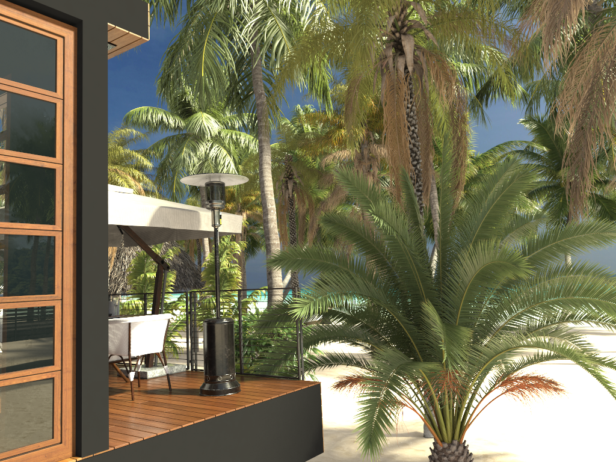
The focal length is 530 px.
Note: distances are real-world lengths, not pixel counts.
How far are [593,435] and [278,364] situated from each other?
6.22 metres

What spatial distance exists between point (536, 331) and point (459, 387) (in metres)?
1.28

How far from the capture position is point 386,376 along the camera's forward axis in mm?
5552

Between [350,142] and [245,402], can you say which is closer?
[245,402]

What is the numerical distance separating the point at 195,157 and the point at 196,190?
4.64 m

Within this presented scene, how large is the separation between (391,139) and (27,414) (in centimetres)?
720

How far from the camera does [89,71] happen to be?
373 cm

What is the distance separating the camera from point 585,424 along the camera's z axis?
10.5m

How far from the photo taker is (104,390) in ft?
11.7

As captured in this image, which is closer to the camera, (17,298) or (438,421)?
(17,298)

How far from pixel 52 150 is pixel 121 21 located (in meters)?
1.16

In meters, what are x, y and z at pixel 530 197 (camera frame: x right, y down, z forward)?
(12.05, -1.29, 28.84)

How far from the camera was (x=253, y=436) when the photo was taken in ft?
15.4

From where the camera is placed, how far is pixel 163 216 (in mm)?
5492

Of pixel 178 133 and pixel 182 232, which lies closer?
pixel 182 232

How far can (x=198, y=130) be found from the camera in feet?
90.0

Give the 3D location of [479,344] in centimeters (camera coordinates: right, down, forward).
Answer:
(219, 159, 683)

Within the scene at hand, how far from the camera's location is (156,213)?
543 cm

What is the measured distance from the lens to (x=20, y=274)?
130 inches

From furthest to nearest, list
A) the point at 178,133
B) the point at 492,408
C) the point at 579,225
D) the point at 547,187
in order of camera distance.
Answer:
1. the point at 178,133
2. the point at 547,187
3. the point at 492,408
4. the point at 579,225

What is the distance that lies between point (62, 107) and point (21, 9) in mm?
653

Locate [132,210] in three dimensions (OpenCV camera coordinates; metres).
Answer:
(-1.71, -0.10, 5.20)

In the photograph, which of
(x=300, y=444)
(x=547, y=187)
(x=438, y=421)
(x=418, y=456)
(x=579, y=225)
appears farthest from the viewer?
(x=547, y=187)
